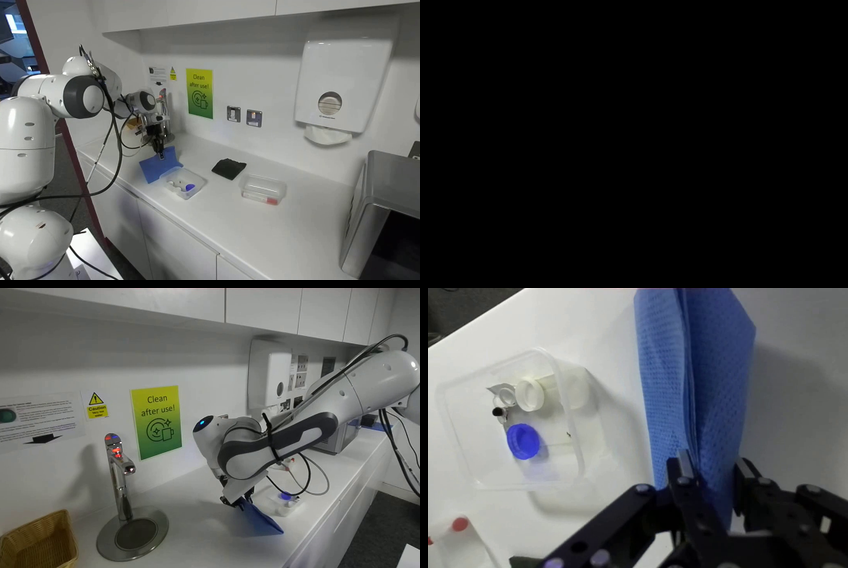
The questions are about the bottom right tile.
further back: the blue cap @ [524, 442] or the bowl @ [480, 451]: The bowl
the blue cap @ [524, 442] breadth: 3.1 cm
